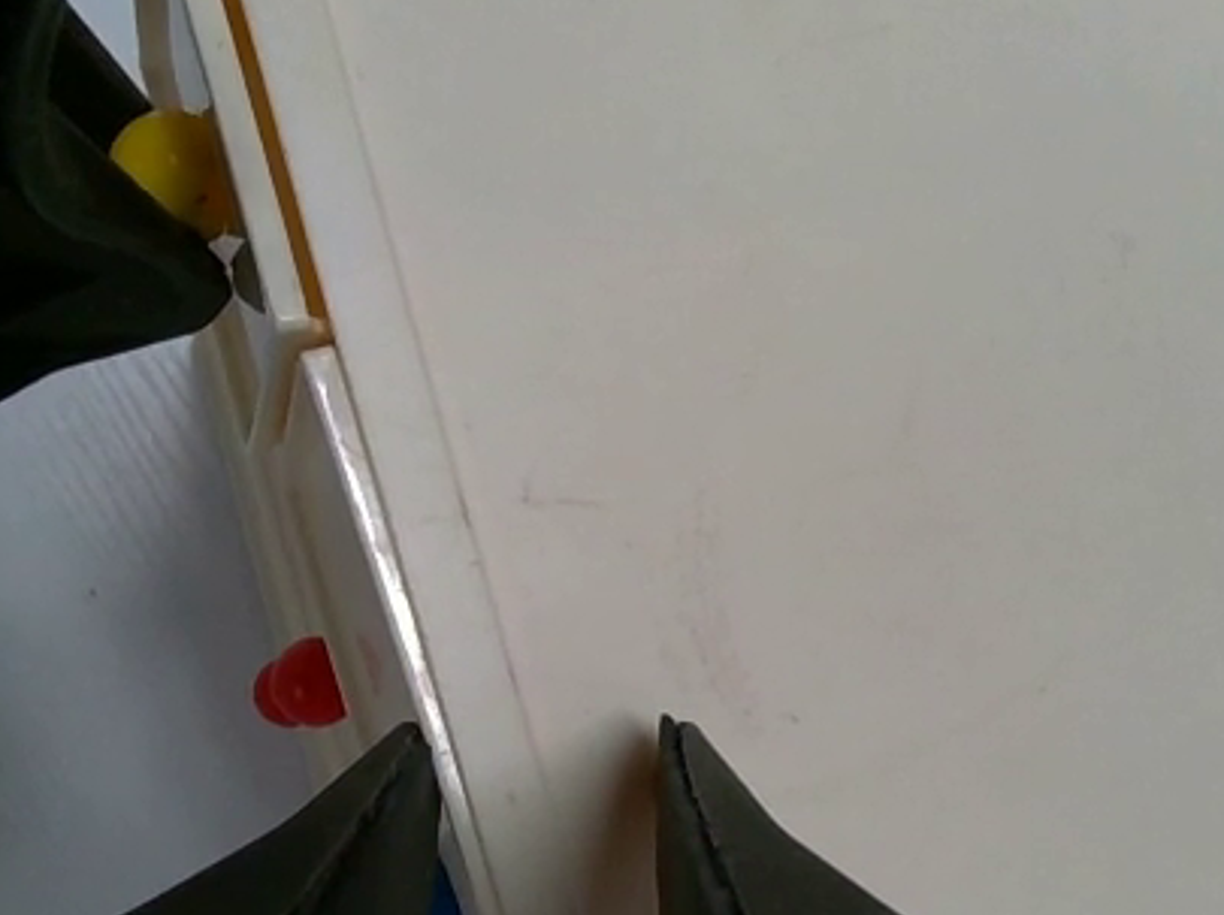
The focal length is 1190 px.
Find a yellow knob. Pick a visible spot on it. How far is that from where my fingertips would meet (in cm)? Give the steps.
Where the fingertips would meet: pixel (546, 750), depth ≈ 14.9 cm
Yellow knob: pixel (167, 155), depth ≈ 16.0 cm
Forward = object depth − fingertip depth = 16.0 − 14.9 = 1.1 cm
Right of the fingertips ≈ -5.2 cm
Down from the fingertips ≈ -7.9 cm
Straight-line distance = √(forward² + right² + down²) = √(1.1² + (-5.2)² + (-7.9)²) = 9.5 cm
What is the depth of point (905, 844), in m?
0.15
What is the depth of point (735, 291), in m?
0.15
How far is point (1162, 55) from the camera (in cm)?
17.3
